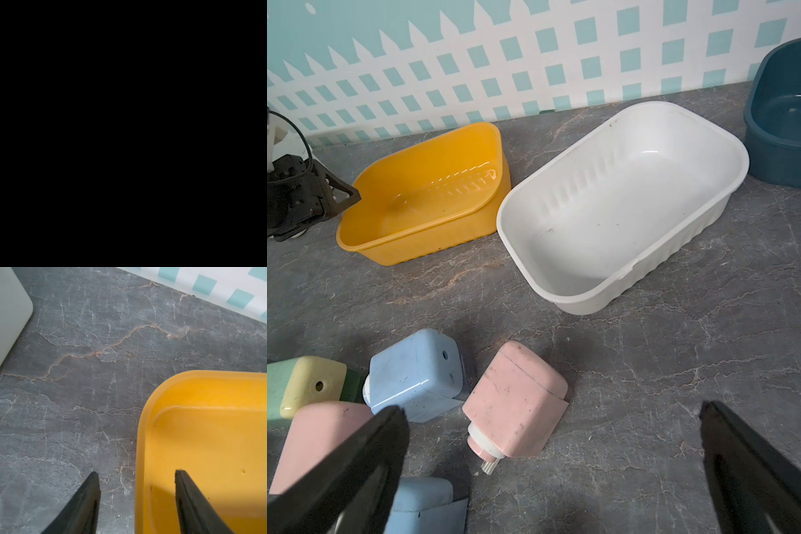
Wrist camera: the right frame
Query: In the direction the fingers point, how far is the pink sharpener at (515, 399) ahead of the jaws? No need to be exact. Reply in plain English.
Result: Approximately 9 centimeters.
Query: How far should the hand move laterally to line up with the pink sharpener at (515, 399)? No need to be exact. Reply in plain English.
Result: Maybe 3 centimeters to the left.
